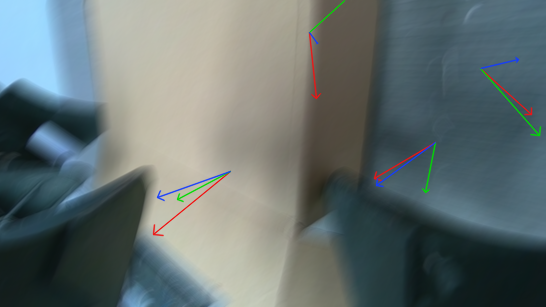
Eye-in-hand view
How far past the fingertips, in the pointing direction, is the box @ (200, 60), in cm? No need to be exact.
6 cm
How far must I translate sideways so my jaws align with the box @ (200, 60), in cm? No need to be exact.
Left 2 cm
